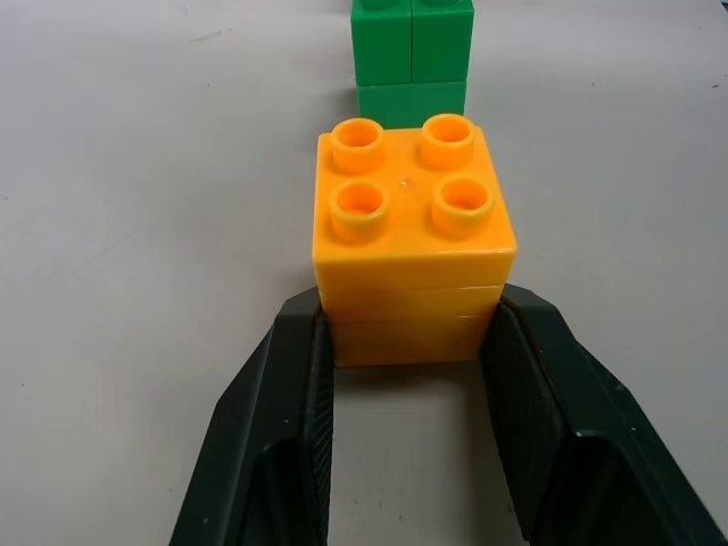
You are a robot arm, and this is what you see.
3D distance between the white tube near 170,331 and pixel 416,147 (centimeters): can't see any white tube
depth at pixel 462,431 (centimeters): 8.6
d(pixel 502,389, pixel 74,489) (centimeters): 8.5
yellow-orange cube pixel: 413,228
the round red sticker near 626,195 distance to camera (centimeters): not in the image
farther item, pixel 407,332 vs the green cube near 418,52: green cube near 418,52
